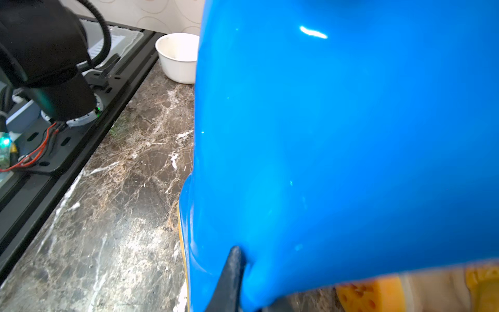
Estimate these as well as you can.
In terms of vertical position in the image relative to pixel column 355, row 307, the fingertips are further up.
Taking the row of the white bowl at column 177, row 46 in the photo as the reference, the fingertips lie below it.
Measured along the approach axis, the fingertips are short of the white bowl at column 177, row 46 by 38.1 cm.
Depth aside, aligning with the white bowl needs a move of 16.1 cm left and 11.7 cm up.
